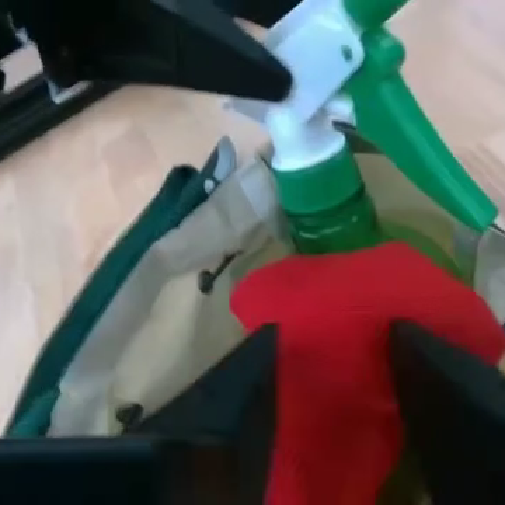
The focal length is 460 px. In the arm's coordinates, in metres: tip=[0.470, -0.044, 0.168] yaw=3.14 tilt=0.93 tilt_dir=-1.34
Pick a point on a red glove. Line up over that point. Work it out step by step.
Red glove: pixel (362, 303)
Spot straight below the gripper: (330, 336)
Offset right in the image ≈ 0.009 m
Offset up in the image ≈ 0.006 m
Image right, in the arm's axes = (cos(yaw), sin(yaw)) = (cos(3.14), sin(3.14)) = (-1.000, 0.002)
Image up, in the arm's axes = (-sin(yaw), cos(yaw)) = (-0.002, -1.000)
Move = offset right × image right + offset up × image up = 0.009 × (-1.000, 0.002) + 0.006 × (-0.002, -1.000) = (-0.009, -0.006) m
Goal = tip + move = (0.470, -0.044) + (-0.009, -0.006) = (0.461, -0.050) m
Length of the move = √((-0.009)² + (-0.006)²) = 0.011 m
Already lined up (within 0.02 m)? 0.011 < 0.02, so yes
